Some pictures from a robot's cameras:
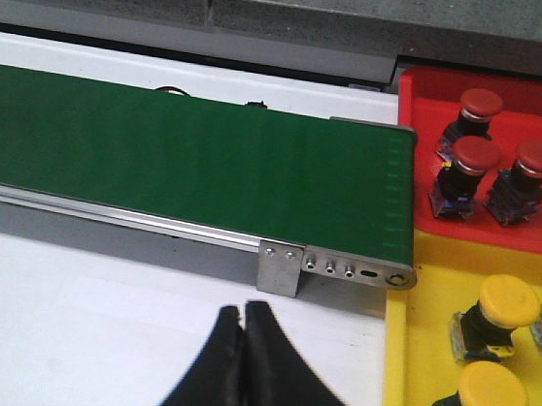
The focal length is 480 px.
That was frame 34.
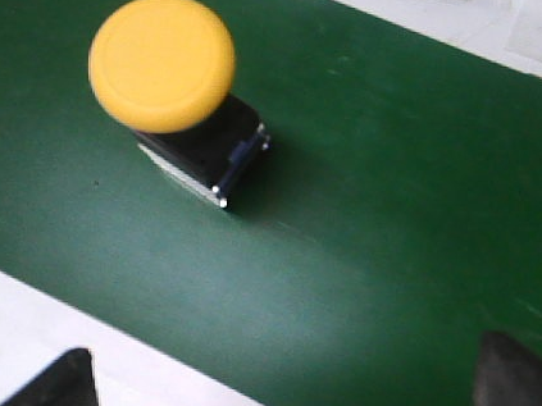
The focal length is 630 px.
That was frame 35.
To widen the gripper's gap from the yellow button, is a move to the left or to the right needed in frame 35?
right
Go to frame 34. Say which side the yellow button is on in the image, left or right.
right
